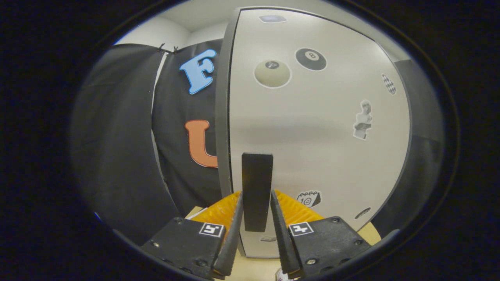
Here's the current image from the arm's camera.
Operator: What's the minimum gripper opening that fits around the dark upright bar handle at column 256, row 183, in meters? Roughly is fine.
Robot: 0.03 m.
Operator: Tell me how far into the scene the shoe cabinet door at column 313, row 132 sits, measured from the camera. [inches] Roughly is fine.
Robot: 6 in.
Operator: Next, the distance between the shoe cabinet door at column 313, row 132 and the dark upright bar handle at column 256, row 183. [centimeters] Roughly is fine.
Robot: 10 cm.
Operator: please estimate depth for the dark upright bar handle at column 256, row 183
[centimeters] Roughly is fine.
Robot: 13 cm.
